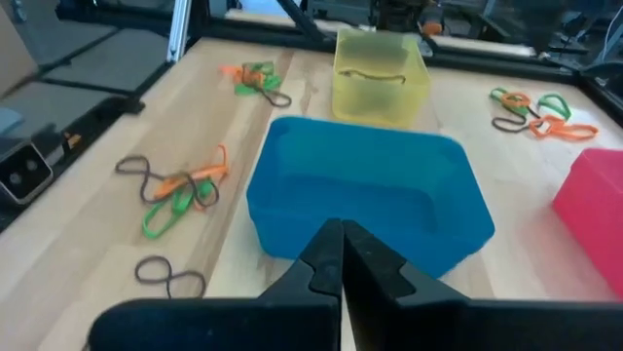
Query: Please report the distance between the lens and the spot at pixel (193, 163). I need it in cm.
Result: 35.0cm
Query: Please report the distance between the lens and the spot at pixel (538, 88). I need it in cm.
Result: 57.4cm
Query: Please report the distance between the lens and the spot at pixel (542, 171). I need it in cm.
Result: 39.7cm
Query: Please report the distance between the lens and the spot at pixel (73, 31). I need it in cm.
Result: 258.2cm
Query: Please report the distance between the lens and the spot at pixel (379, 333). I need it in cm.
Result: 6.4cm
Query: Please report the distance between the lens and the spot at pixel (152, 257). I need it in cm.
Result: 26.1cm
